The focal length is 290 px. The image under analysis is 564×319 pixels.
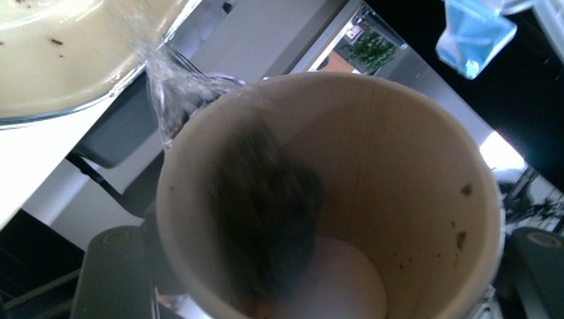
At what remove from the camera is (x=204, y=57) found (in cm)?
145.4

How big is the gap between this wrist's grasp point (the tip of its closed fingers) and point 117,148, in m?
1.115

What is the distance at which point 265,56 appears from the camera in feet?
4.781

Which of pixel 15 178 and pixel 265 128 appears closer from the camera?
pixel 265 128

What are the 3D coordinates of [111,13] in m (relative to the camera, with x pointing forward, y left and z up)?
(0.266, 0.158, 0.135)

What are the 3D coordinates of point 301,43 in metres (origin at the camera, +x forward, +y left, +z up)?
(1.459, -0.100, 0.586)

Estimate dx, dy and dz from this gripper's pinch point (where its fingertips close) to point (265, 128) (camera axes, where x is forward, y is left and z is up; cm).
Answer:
(-0.6, 1.5, 1.8)

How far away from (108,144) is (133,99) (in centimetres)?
19.8

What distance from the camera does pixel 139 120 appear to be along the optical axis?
102.9 cm

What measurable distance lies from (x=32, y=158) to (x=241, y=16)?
4.489ft

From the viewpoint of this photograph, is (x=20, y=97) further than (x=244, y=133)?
Yes

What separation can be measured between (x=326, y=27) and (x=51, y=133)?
4.600 feet

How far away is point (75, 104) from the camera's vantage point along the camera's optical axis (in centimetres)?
30.4

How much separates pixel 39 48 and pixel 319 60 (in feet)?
4.408

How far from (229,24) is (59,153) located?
1312mm

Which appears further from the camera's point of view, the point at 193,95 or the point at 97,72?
the point at 97,72

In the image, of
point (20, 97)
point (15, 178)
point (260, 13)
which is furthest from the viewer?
point (260, 13)

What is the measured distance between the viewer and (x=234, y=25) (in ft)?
4.798

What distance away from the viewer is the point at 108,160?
3.483ft

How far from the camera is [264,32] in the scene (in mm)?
1461

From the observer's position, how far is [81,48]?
263 millimetres

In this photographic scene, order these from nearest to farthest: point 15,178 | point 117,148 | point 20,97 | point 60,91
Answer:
point 20,97
point 60,91
point 15,178
point 117,148

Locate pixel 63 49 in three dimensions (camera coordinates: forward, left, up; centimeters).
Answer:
(24.6, 18.7, 9.4)

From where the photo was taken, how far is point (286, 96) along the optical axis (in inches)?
4.26
